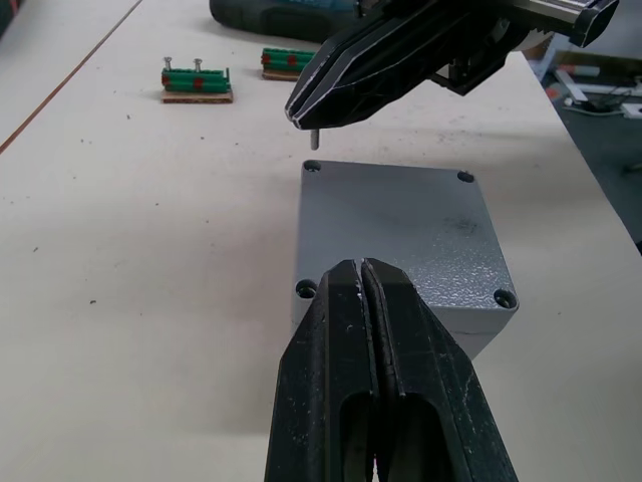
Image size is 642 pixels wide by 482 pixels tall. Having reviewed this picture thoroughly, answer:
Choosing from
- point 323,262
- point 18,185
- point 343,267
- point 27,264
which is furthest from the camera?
point 18,185

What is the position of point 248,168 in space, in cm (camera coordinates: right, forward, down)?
(-4.4, 23.8, -4.2)

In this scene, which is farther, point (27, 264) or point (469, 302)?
point (27, 264)

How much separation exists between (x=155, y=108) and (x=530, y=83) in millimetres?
313

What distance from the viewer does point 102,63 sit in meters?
0.307

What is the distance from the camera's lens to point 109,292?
17.6 cm

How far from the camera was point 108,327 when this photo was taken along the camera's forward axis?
16.5 cm

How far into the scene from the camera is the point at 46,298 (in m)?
0.172

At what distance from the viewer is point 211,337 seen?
16.5 centimetres

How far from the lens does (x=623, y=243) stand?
22.3 cm

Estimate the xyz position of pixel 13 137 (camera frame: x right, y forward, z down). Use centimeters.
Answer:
(-19.2, 24.2, -6.3)

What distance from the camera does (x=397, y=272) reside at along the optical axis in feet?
0.273

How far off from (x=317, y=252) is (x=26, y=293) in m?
0.138

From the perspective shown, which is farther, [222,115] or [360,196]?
[222,115]

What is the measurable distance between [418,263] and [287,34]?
0.299 meters

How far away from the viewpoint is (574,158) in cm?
27.7

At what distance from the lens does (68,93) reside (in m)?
0.276

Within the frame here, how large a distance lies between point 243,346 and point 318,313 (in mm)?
100

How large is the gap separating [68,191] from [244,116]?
4.67 inches

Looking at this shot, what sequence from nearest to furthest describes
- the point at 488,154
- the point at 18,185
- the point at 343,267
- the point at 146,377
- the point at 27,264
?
the point at 343,267, the point at 146,377, the point at 27,264, the point at 18,185, the point at 488,154

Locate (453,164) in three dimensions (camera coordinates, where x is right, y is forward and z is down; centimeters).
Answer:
(8.7, 25.9, -4.9)
